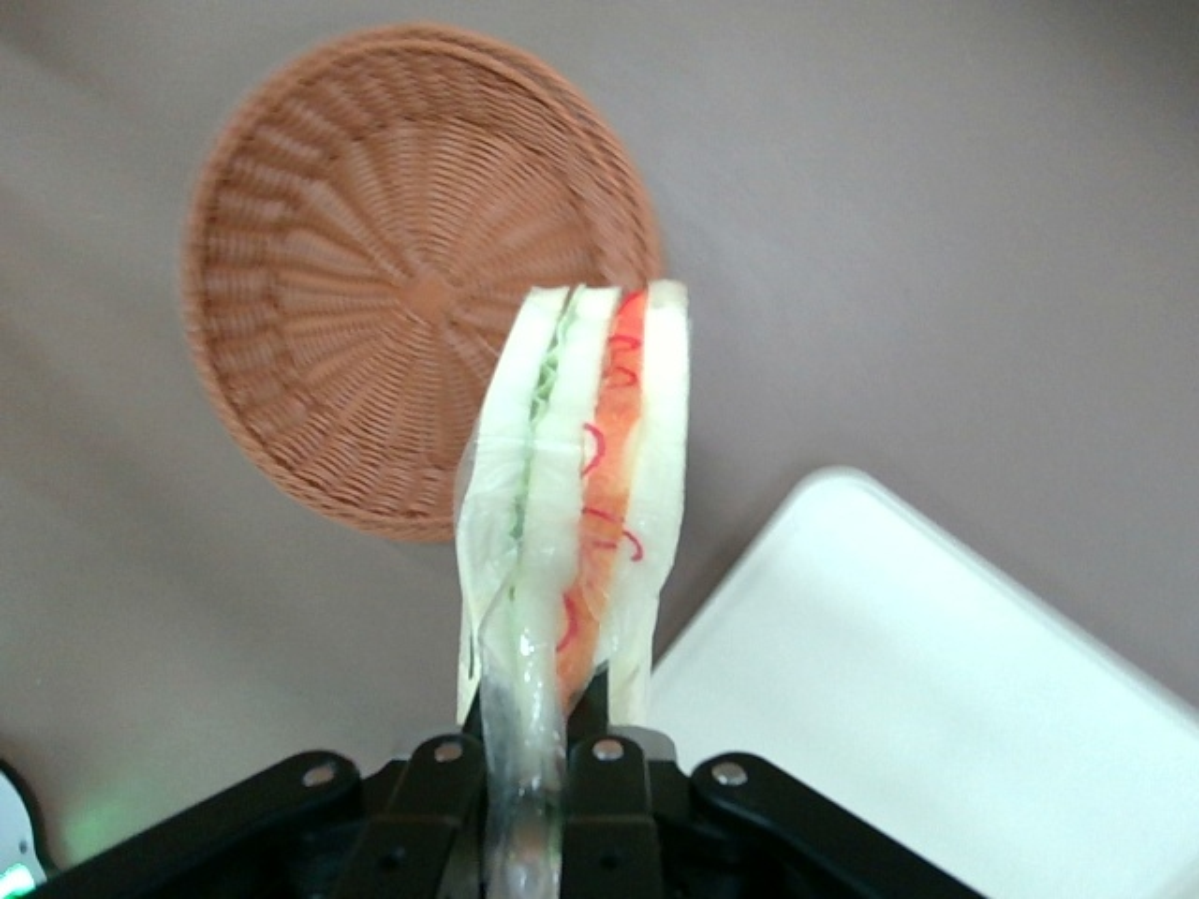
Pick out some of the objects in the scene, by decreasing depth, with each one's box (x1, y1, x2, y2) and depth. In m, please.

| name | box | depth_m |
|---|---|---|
| white tray | [650, 470, 1199, 899] | 0.481 |
| brown wicker basket | [184, 24, 659, 541] | 0.464 |

